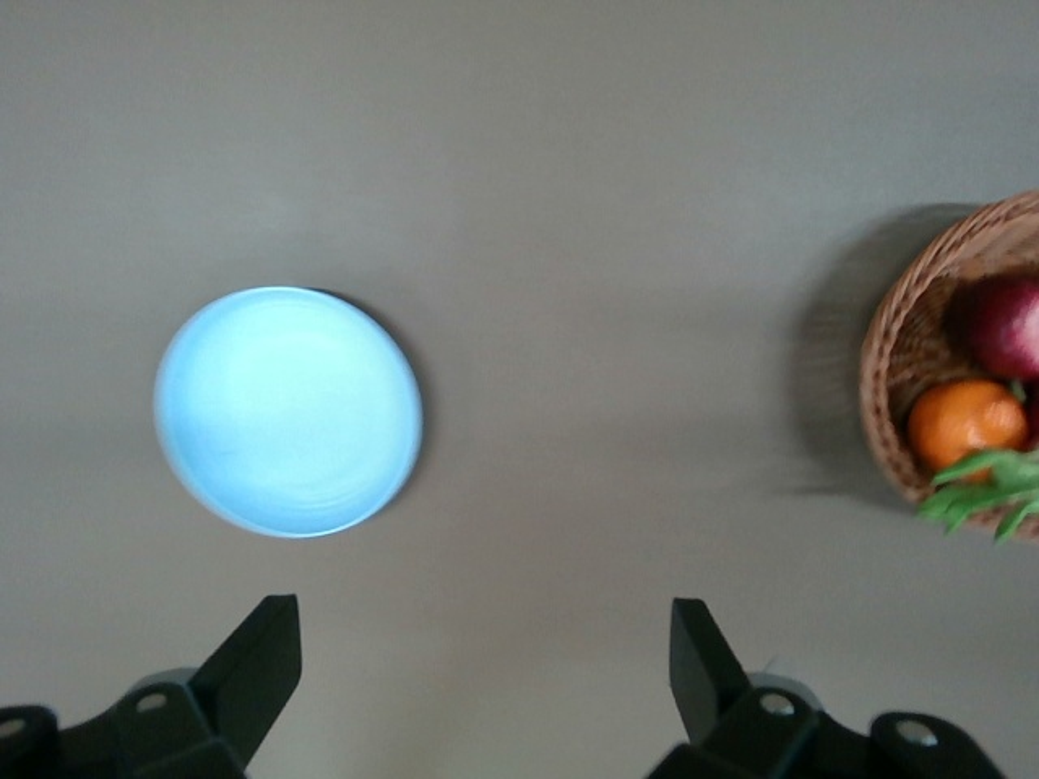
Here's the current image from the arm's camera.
> Set the gripper width for the blue plate located at (289, 404): how wide is it?
201 mm.
> From where this photo was taken, how far away is the blue plate located at (289, 404)?
495 mm.
